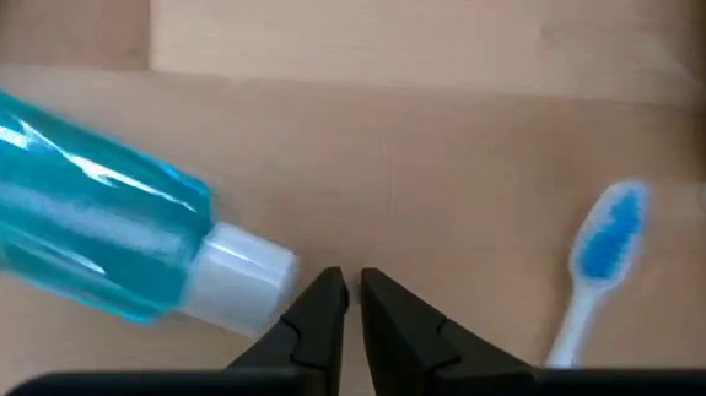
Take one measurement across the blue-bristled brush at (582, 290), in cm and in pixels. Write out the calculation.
Physical size ~ 6.1 cm
Edge pixels: (546, 358), (642, 181)
Size in the image = sqrt((642 - 546)**2 + (358 - 181)**2) = 201 px
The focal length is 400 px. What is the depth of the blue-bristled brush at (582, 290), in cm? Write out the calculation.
Distance = focal length * physical size / size in the image = 400 * 6.1 / 201 = 12.1 cm
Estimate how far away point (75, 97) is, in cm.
10.3
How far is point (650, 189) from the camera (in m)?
0.119
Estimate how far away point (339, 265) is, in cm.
10.6
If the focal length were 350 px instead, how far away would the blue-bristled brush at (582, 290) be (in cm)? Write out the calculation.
Distance = focal length * physical size / size in the image = 350 * 6.1 / 201 = 10.6 cm
